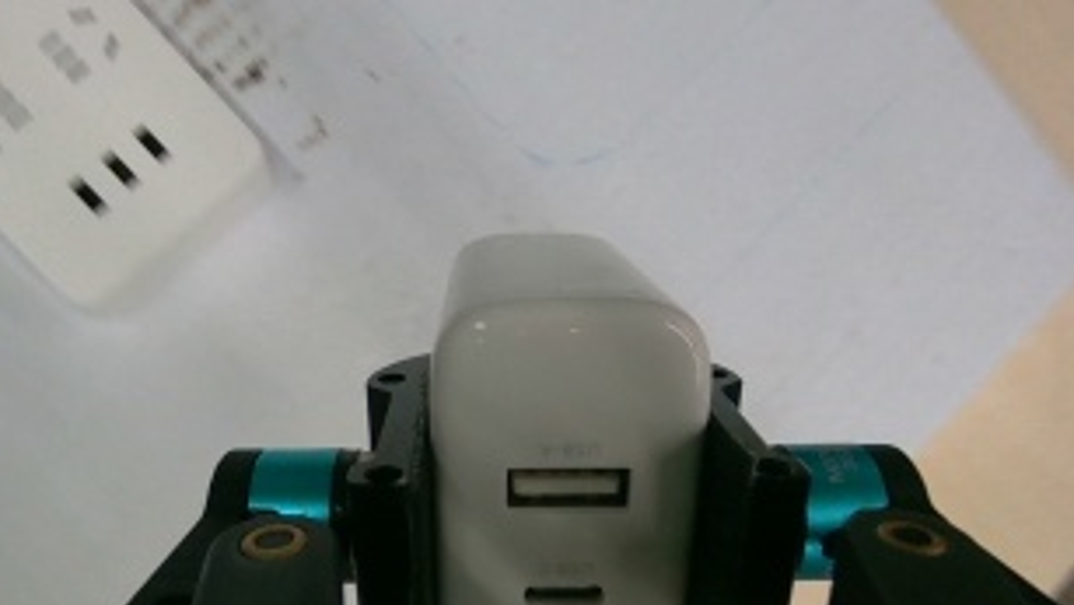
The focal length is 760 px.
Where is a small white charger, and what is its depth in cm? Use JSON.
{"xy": [571, 354], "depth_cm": 8.9}
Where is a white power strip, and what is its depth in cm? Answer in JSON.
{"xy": [43, 96], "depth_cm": 25.7}
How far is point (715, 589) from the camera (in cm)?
9.1
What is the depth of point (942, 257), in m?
0.349
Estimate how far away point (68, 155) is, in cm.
25.8
